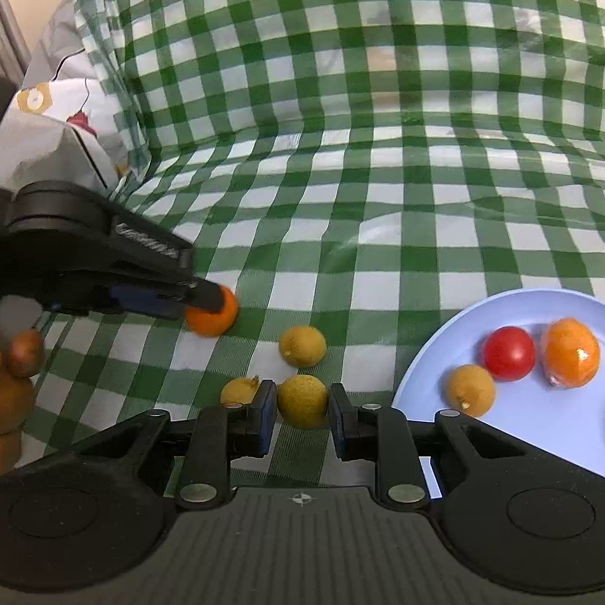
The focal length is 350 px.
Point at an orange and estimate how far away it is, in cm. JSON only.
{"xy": [207, 324], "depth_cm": 22.9}
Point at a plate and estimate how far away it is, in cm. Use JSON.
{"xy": [575, 424], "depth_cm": 14.7}
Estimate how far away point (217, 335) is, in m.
0.240
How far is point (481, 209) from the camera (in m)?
0.261
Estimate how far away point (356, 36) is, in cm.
31.3
